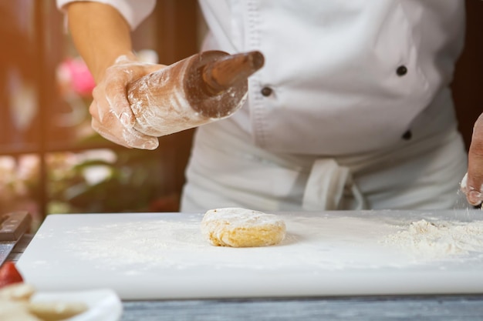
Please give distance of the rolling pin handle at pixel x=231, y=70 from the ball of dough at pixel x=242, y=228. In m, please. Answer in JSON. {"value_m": 0.21}
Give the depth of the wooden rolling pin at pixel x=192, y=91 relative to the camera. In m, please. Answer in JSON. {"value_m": 1.23}
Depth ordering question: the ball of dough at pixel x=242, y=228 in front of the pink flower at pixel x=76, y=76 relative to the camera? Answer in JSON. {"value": true}
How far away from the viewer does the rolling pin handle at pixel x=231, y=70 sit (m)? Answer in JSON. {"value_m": 1.16}
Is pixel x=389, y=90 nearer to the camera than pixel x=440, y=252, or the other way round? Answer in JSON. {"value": "pixel x=440, y=252"}
